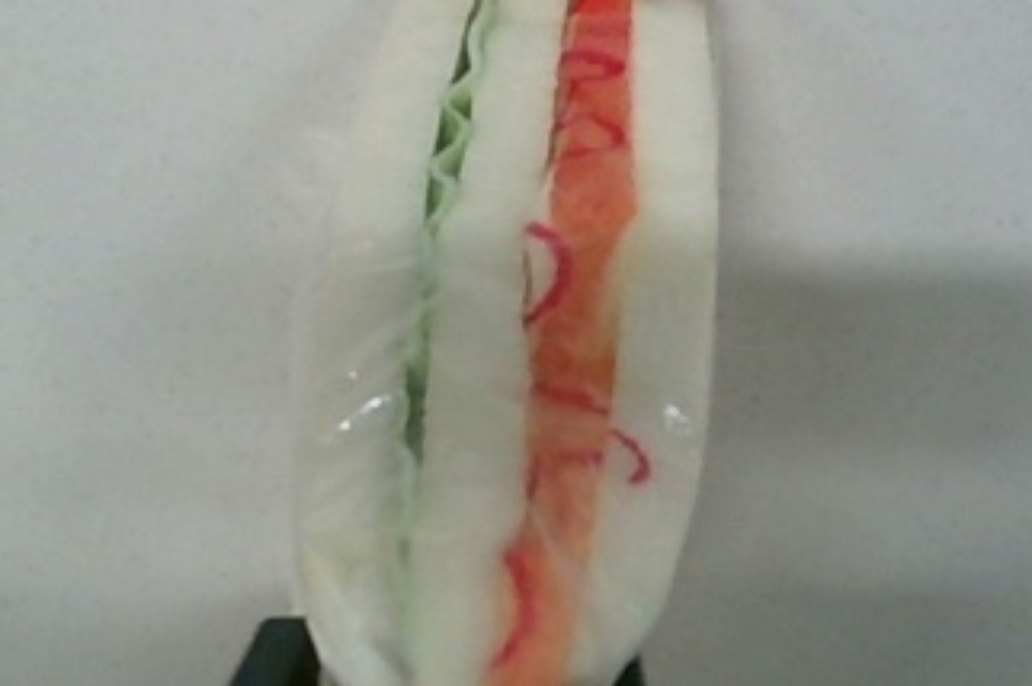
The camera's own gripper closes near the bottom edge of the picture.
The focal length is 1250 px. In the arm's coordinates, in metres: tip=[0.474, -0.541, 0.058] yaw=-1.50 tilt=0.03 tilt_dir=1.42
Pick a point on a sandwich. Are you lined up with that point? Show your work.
Sandwich: pixel (511, 306)
Where the gripper would land: (451, 684)
Gap right in the image: about 0.009 m
Gap up in the image: about 0.053 m
Image right, in the arm's axes = (cos(yaw), sin(yaw)) = (cos(-1.50), sin(-1.50)) = (0.071, -0.997)
Image up, in the arm's axes = (-sin(yaw), cos(yaw)) = (0.997, 0.071)
Move = gap right * image right + gap up * image up = 0.009 * (0.071, -0.997) + 0.053 * (0.997, 0.071) = (0.053, -0.005) m
New position = tip + move = (0.474, -0.541) + (0.053, -0.005) = (0.527, -0.546) m
Distance to move = sqrt(0.053^2 + (-0.005)^2) = 0.053 m
Lined up (within 0.02 m)? 0.053 >= 0.02, so no
